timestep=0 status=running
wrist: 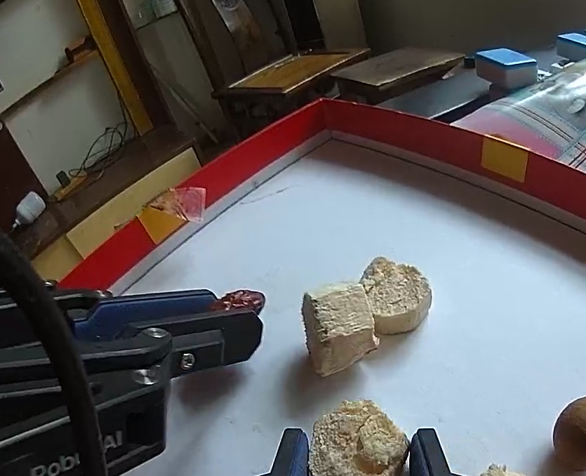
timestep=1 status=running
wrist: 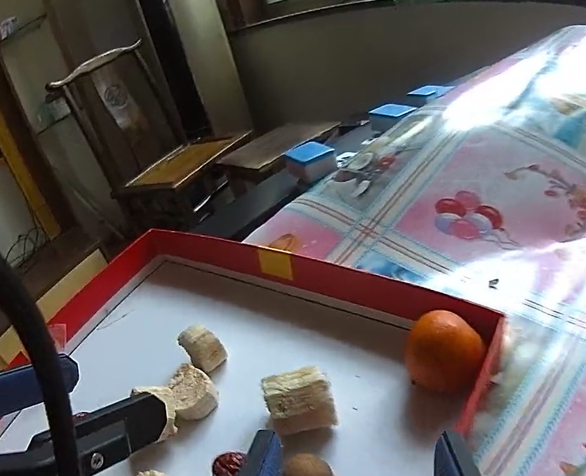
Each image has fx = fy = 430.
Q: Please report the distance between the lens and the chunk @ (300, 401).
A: approx. 165 millimeters
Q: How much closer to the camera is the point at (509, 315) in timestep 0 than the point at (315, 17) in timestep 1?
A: 1416 millimeters
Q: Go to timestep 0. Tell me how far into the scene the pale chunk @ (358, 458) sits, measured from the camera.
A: approx. 104 millimeters
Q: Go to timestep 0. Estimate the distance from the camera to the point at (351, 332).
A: approx. 130 millimeters
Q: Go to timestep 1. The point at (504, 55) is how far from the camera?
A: approx. 1143 millimeters
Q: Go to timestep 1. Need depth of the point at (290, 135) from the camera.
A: approx. 1469 millimeters
